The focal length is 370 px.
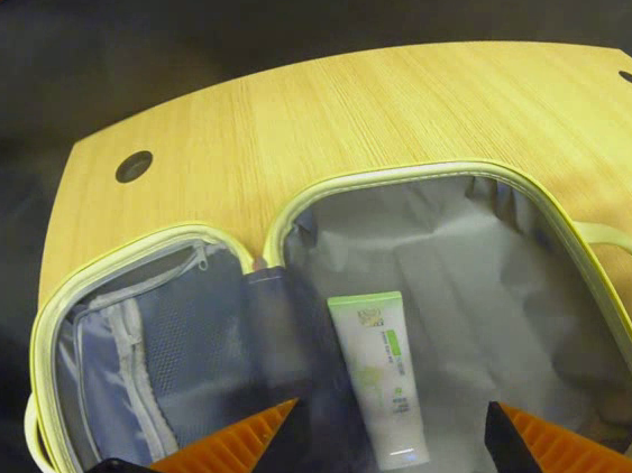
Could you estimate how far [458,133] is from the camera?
0.388 meters

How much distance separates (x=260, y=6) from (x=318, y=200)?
33.4 cm

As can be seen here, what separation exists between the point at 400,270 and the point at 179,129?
1.258ft

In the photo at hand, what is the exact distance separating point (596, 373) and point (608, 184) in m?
0.272

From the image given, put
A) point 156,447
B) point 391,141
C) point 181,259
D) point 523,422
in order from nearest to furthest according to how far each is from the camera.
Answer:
1. point 523,422
2. point 156,447
3. point 181,259
4. point 391,141

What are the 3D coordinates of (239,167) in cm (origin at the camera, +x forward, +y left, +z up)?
(40.5, 9.1, 9.0)

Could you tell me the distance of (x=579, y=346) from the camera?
21.2 cm

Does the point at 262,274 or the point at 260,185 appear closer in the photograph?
the point at 262,274

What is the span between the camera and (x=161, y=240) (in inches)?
11.22

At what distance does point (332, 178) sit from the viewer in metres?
0.286

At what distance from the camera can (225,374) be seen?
0.794 ft

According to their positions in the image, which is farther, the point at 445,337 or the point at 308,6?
the point at 308,6

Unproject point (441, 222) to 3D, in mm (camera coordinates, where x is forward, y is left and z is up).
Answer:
(311, -113, 15)

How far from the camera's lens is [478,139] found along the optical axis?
0.379 metres

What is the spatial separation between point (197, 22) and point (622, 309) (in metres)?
0.571

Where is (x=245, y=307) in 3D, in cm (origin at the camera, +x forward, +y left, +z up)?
(24.0, 5.0, -5.4)

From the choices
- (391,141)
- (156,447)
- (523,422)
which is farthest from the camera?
(391,141)

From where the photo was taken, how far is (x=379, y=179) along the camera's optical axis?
0.928ft

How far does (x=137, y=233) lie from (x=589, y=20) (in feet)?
2.763

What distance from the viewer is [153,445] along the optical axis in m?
0.218

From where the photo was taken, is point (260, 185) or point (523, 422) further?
point (260, 185)

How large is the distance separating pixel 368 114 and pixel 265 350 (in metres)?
0.342

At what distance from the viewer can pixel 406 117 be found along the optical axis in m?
0.414
